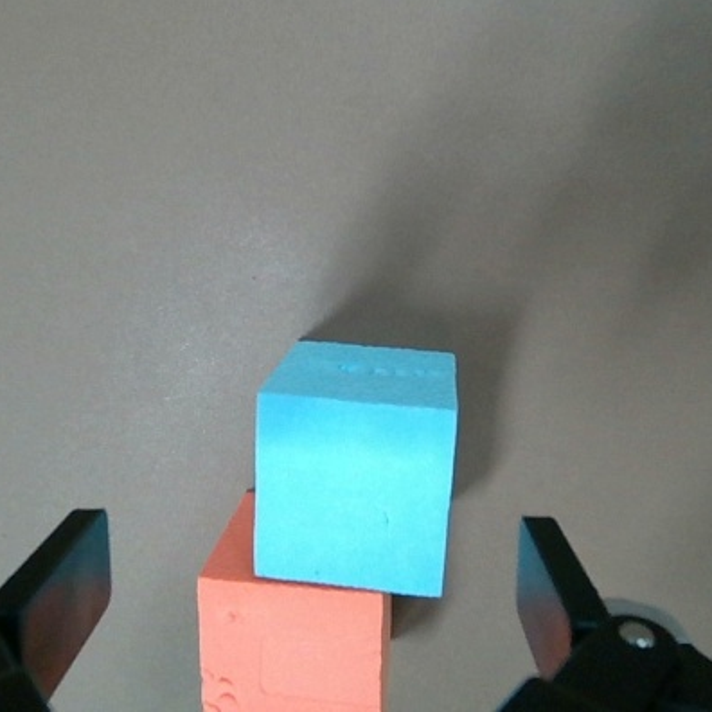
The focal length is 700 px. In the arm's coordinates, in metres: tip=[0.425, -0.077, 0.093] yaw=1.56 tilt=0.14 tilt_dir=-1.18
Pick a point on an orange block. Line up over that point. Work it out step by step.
Orange block: at (286, 648)
Spot straight below the gripper: (342, 475)
Gap right in the picture ≈ -0.019 m
Gap up in the picture ≈ -0.060 m
Picture right, in the arm's axes = (cos(yaw), sin(yaw)) = (cos(1.56), sin(1.56)) = (0.011, 1.000)
Picture up, in the arm's axes = (-sin(yaw), cos(yaw)) = (-1.000, 0.011)
Move = gap right · picture right + gap up · picture up = -0.019 · (0.011, 1.000) + (-0.060) · (-1.000, 0.011) = (0.060, -0.020) m
Target = tip + move = (0.425, -0.077) + (0.060, -0.020) = (0.485, -0.097) m
Distance to move = √(0.060² + (-0.020)²) = 0.063 m
Lined up already (within 0.02 m)? 0.063 ≥ 0.02, so no
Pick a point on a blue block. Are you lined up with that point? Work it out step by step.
Blue block: at (355, 419)
Spot straight below the gripper: (342, 475)
Gap right in the picture ≈ 0.005 m
Gap up in the picture ≈ 0.018 m
Picture right, in the arm's axes = (cos(yaw), sin(yaw)) = (cos(1.56), sin(1.56)) = (0.011, 1.000)
Picture up, in the arm's axes = (-sin(yaw), cos(yaw)) = (-1.000, 0.011)
Move = gap right · picture right + gap up · picture up = 0.005 · (0.011, 1.000) + 0.018 · (-1.000, 0.011) = (-0.018, 0.005) m
Target = tip + move = (0.425, -0.077) + (-0.018, 0.005) = (0.407, -0.072) m
Distance to move = √((-0.018)² + 0.005²) = 0.019 m
Lined up (within 0.02 m)? 0.019 < 0.02, so yes
